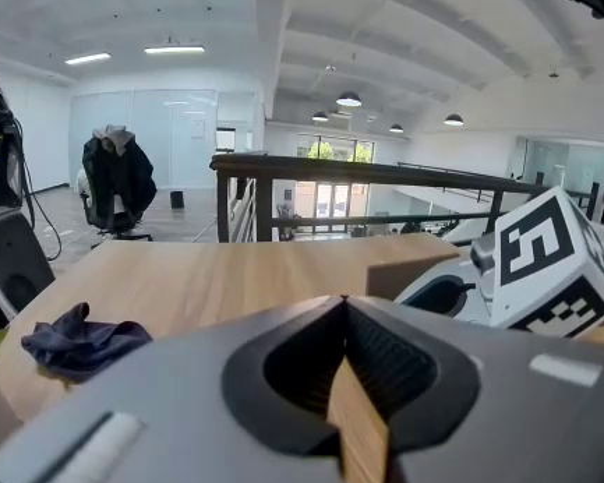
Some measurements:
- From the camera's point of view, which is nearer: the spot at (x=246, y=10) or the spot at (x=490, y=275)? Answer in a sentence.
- It's the spot at (x=490, y=275).
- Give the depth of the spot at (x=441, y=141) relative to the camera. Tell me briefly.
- Around 4.47 metres.
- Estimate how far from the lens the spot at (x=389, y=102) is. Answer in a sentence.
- That's 4.69 metres.
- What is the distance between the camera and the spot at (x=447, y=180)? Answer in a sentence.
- It's about 0.83 metres away.
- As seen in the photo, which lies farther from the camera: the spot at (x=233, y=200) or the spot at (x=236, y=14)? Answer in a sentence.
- It's the spot at (x=236, y=14).
